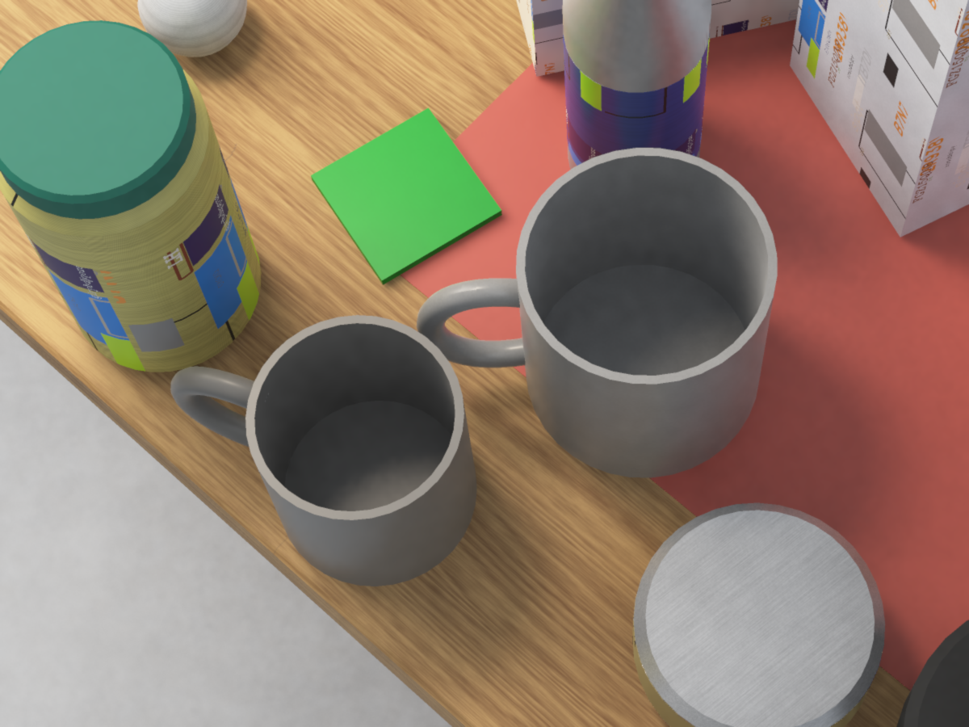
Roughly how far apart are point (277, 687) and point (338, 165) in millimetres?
768

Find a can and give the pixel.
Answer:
(757,622)

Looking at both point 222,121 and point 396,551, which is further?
point 222,121

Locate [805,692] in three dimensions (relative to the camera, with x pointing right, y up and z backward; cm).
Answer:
(10.7, -11.0, -71.9)

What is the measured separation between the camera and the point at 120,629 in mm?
1560

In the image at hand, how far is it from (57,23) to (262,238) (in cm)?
13.2

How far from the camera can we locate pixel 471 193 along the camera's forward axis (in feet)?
2.73

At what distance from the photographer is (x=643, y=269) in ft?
2.67

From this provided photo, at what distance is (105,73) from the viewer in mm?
701

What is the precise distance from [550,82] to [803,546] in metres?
0.22

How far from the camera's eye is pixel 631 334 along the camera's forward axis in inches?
31.71

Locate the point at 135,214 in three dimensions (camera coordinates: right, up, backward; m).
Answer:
(-0.113, 0.048, -0.700)

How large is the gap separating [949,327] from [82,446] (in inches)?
37.12

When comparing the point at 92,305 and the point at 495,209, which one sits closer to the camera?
the point at 92,305

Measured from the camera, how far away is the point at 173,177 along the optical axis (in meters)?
0.70

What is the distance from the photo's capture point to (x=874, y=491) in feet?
2.56

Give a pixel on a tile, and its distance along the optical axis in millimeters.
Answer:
[406,195], 833 millimeters

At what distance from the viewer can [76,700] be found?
154.1 cm

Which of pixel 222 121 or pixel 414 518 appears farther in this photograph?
pixel 222 121
